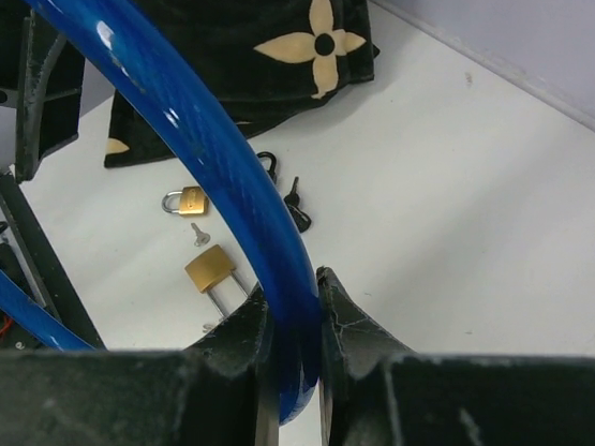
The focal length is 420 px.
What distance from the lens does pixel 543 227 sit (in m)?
0.523

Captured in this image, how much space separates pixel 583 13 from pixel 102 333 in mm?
734

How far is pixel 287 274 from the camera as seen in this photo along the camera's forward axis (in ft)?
0.294

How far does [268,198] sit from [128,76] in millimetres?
32

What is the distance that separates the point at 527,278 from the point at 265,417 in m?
0.515

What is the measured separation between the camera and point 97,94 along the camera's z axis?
801 millimetres

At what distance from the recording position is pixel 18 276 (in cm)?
62.7

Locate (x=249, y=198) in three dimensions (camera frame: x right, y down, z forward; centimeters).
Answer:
(-0.9, -0.5, 8.1)

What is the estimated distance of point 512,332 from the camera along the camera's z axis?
1.552 feet

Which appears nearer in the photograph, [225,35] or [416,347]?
[416,347]

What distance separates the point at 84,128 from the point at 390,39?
0.569 metres

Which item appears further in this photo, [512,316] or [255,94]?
[255,94]

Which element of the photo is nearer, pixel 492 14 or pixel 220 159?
pixel 220 159

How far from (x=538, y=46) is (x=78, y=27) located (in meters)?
0.657

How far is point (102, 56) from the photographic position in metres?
0.070

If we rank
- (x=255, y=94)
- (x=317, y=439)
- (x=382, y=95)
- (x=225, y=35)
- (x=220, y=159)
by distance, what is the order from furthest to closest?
(x=382, y=95)
(x=255, y=94)
(x=225, y=35)
(x=317, y=439)
(x=220, y=159)

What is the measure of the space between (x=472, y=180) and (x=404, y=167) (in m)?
0.094

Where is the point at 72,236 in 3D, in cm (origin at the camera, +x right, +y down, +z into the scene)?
(-35.0, 2.1, 65.5)

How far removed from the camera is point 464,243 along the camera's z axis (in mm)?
532

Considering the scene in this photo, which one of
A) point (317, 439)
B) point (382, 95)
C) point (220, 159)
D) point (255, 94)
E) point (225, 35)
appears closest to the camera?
point (220, 159)

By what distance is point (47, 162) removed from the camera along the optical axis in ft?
2.428

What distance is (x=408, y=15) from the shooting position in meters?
0.730

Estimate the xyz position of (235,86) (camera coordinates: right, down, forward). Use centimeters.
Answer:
(-8.6, -18.9, 58.3)
